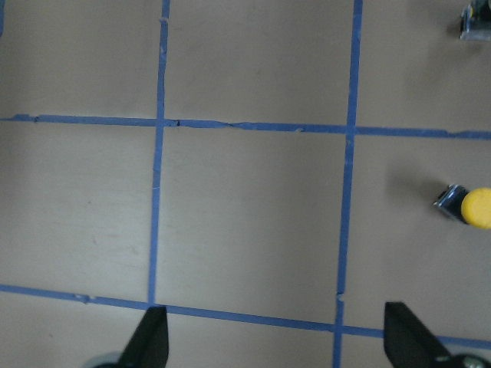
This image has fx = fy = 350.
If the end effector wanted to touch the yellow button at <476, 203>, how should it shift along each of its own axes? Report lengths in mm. right by 202 millimetres, then up by 24 millimetres, then forward by 172 millimetres
